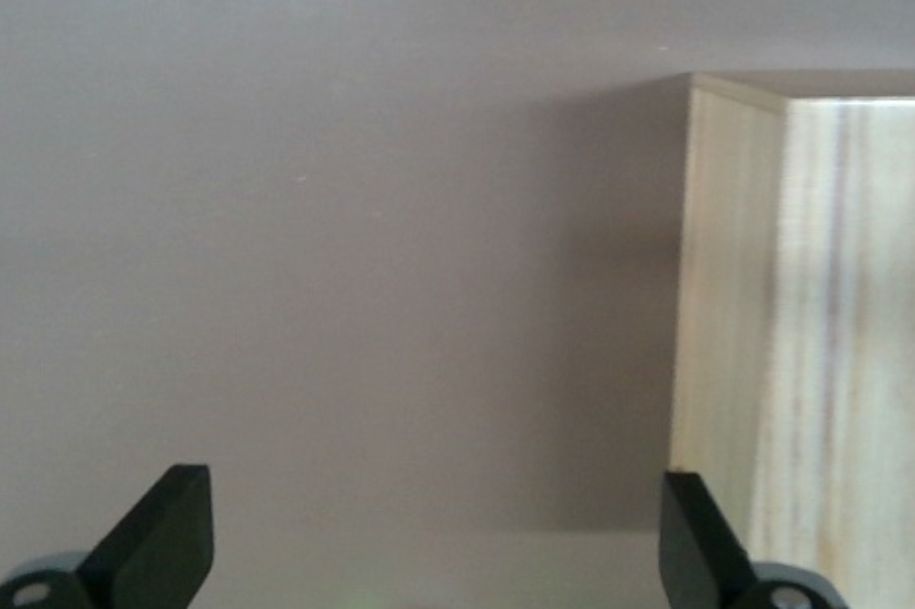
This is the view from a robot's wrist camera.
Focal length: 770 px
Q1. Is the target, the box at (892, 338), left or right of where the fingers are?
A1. Should be right.

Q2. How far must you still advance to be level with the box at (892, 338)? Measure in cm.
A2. About 24.6 cm along the axis.

